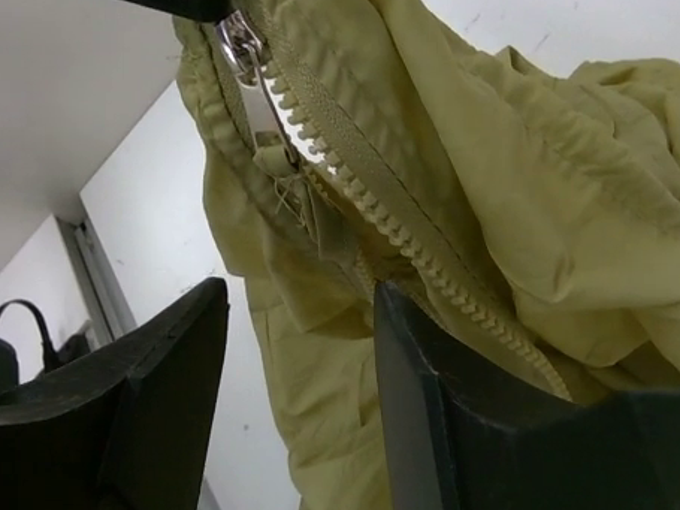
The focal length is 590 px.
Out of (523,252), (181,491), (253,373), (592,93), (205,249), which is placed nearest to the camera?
(181,491)

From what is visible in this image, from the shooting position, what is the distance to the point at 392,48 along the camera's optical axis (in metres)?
0.11

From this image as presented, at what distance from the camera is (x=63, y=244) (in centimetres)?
62.8

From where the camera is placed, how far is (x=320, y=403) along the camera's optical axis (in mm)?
350

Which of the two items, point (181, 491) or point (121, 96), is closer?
point (181, 491)

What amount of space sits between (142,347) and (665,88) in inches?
12.17

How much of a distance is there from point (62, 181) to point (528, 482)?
0.70 meters

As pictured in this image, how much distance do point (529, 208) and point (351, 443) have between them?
0.21 meters

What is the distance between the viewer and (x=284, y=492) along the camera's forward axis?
37.0 cm

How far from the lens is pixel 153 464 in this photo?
0.09m

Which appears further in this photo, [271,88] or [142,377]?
[271,88]

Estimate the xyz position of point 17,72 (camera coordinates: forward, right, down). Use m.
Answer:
(0.561, -0.322, -0.182)

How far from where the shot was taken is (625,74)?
32.8 cm

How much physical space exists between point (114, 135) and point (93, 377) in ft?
2.07

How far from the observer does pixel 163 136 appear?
62.1 cm

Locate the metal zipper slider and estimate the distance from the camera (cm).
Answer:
[244, 59], 11.1 cm

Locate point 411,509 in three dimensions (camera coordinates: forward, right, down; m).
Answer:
(0.094, 0.011, 0.039)

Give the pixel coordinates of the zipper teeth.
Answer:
[395,232]

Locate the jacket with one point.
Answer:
(534, 193)

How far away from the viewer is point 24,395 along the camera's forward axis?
0.08 m
